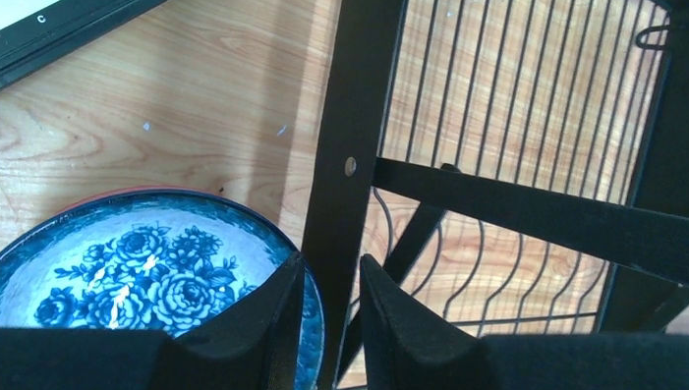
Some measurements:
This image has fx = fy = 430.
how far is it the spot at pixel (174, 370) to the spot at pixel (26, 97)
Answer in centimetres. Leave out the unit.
17.7

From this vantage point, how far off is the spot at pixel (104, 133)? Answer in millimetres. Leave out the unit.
179

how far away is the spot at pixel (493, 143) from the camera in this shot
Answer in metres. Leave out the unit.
0.291

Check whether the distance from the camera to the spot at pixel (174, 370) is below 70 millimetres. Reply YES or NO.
YES

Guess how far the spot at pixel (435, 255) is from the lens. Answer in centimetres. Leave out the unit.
27.8

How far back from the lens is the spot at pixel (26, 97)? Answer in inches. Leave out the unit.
6.5

